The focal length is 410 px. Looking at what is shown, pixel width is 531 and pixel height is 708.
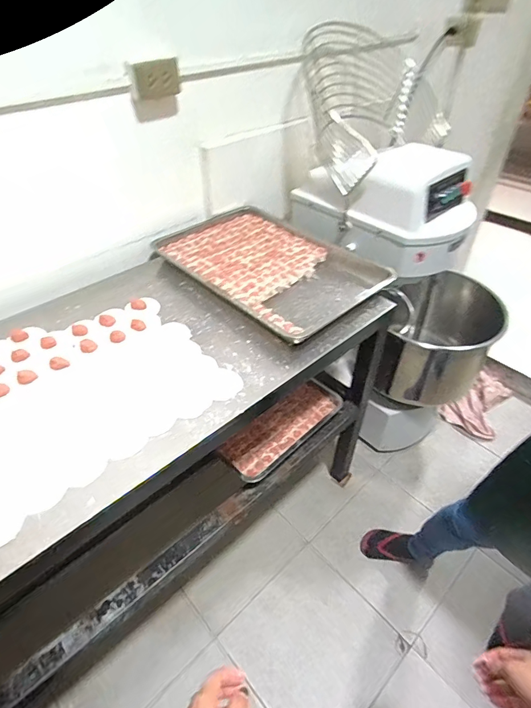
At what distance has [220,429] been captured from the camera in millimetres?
738

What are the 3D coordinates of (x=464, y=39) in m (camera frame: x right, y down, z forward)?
(0.652, -1.033, 1.337)

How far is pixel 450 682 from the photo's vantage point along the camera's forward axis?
3.637 feet

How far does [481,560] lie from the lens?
1257mm

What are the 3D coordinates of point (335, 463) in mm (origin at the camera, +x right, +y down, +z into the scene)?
(257, 401, 1488)

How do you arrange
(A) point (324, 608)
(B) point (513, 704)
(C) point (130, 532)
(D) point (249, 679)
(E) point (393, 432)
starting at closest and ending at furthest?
(B) point (513, 704) < (C) point (130, 532) < (D) point (249, 679) < (A) point (324, 608) < (E) point (393, 432)

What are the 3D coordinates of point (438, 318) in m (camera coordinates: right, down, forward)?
(0.653, -0.132, 1.533)

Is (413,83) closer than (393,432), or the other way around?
(413,83)

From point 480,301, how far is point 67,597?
147.4cm

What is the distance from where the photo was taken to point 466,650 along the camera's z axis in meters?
1.159

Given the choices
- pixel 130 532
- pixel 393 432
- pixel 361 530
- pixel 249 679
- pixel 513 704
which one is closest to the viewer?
pixel 513 704

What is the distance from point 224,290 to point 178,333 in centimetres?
14.8

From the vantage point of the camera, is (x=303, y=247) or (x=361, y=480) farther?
(x=361, y=480)

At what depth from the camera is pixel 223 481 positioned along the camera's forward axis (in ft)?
3.326

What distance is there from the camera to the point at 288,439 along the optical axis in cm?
109.8

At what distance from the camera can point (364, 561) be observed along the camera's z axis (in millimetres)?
1310

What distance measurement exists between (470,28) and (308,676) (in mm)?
1998

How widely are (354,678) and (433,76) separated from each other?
1.991m

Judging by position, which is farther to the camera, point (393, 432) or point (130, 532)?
point (393, 432)

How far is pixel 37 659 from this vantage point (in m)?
0.769

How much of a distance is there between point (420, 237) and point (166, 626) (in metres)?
1.310

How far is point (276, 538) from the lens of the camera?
4.387 ft

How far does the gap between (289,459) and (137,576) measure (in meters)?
0.446
